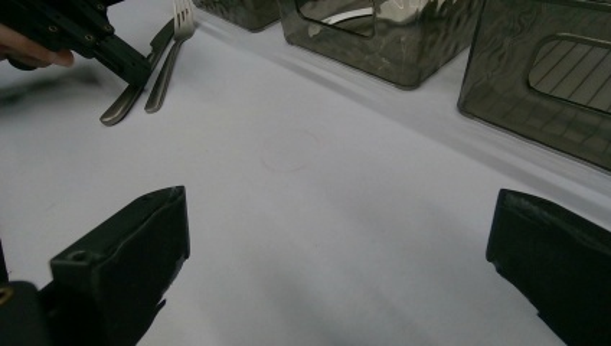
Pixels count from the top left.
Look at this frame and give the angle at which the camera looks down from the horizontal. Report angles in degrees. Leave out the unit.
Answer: 48
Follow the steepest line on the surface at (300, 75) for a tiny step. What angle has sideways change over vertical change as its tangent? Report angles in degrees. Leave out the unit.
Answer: 90
